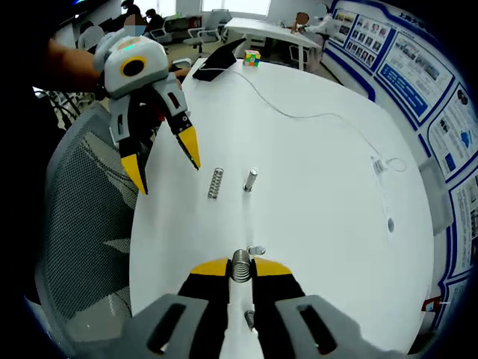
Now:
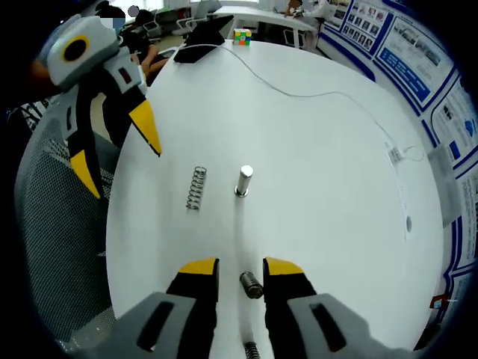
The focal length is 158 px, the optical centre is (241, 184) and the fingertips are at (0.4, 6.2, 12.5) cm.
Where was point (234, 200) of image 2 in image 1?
[243, 194]
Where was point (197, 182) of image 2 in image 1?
[216, 179]
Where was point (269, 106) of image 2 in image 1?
[272, 125]
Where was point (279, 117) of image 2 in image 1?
[280, 134]
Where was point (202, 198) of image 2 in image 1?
[219, 191]
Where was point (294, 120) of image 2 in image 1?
[291, 137]
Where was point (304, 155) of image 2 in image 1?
[297, 164]
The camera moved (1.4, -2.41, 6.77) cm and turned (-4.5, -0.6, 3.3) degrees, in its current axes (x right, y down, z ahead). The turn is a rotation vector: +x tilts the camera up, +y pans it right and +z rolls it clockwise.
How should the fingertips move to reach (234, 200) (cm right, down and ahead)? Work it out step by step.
In image 1: (243, 194)
Lens distortion: small
With the camera's turn undone = (243, 194) rotated by (4.5, 0.6, -3.3) degrees = (245, 181)
Parallax in y = 181 - 200 = -19 px
Pixels from centre = 181 - 184 = -3 px
Depth = (focal length × move down - pixels from centre × move ahead) / parallax = (158 × (-2.41) - (-3) × 6.77) / (-19) = (-380.78 - (-20.31)) / (-19) = -360.47 / (-19) = 19.0 cm
Right of the camera = (x - centre x) × depth / focal length = (234 - 241) × 19.0 / 158 = -0.8 cm
Down from the camera = (y - centre y) × depth / focal length = (200 - 184) × 19.0 / 158 = 1.9 cm
From the fingertips = (right, down, depth) - fingertips = (-0.8, 1.9, 19.0) - (0.4, 6.2, 12.5) = (-1.2, -4.3, 6.5) cm
Is that point where the fingertips would close? no
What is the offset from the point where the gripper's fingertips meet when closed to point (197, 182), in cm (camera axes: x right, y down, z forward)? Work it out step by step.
In image 1: (216, 179)
Lens distortion: small
With the camera's turn undone = (216, 179) rotated by (4.5, 0.6, -3.3) degrees = (217, 168)
Parallax in x = 217 - 197 = 20 px
Pixels from centre = 217 - 241 = -24 px
Depth = (focal length × move right - pixels from centre × move ahead) / parallax = (158 × 1.4 - (-24) × 6.77) / 20 = (221.2 - (-162.48)) / 20 = 383.68 / 20 = 19.2 cm
Right of the camera ≈ -5.5 cm
Down from the camera ≈ -0.2 cm
From the fingertips = (right, down, depth) - fingertips = (-5.5, -0.2, 19.2) - (0.4, 6.2, 12.5) = (-5.9, -6.4, 6.7) cm
Is that point where the fingertips would close? no
